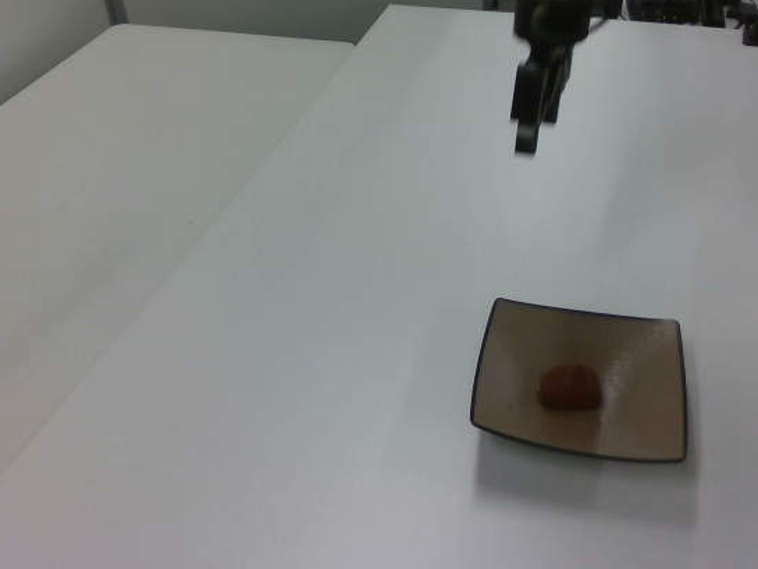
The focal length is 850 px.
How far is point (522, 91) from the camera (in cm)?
83.2
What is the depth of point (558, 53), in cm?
87.2
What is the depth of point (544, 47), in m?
0.836
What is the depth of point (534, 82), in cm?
82.4
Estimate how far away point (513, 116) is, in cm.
84.5
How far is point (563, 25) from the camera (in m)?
0.822
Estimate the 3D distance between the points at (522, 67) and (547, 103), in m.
0.055
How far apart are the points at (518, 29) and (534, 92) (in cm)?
7.1
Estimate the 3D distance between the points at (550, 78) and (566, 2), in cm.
7.9
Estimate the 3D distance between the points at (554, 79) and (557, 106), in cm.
9.1
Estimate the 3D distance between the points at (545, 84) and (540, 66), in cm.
2.9
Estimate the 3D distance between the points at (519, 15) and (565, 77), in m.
0.101
